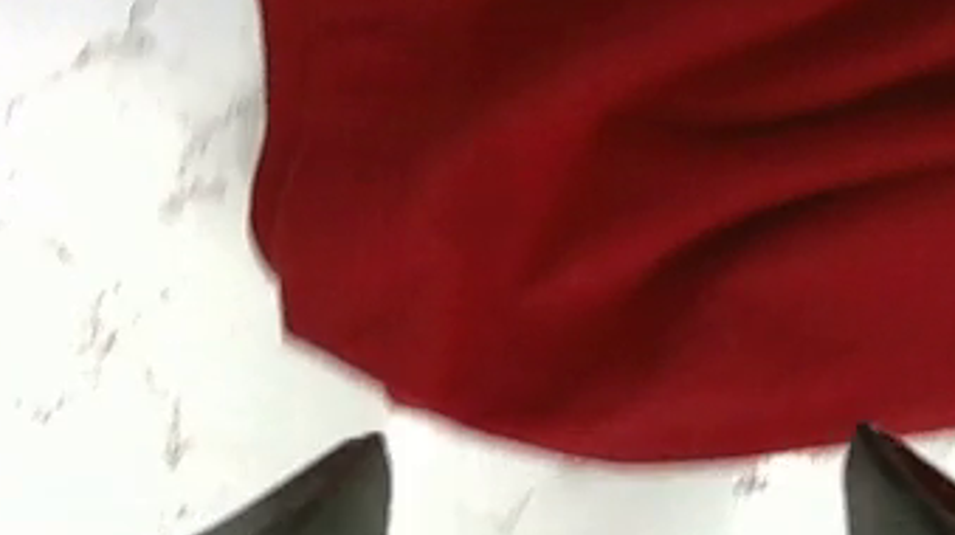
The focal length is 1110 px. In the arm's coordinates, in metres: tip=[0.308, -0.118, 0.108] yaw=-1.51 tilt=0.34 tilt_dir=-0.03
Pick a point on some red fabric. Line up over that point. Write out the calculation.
Red fabric: at (798, 38)
Going straight down, the gripper lands at: (602, 188)
Gap right in the picture ≈ 0.038 m
Gap up in the picture ≈ 0.032 m
Picture right, in the arm's axes = (cos(yaw), sin(yaw)) = (cos(-1.51), sin(-1.51)) = (0.061, -0.998)
Picture up, in the arm's axes = (-sin(yaw), cos(yaw)) = (0.998, 0.061)
Move = gap right * picture right + gap up * picture up = 0.038 * (0.061, -0.998) + 0.032 * (0.998, 0.061) = (0.034, -0.036) m
Target = tip + move = (0.308, -0.118) + (0.034, -0.036) = (0.342, -0.154) m
Length of the move = sqrt(0.034^2 + (-0.036)^2) = 0.050 m
Lined up before moving (within 0.02 m)? 0.050 >= 0.02, so no
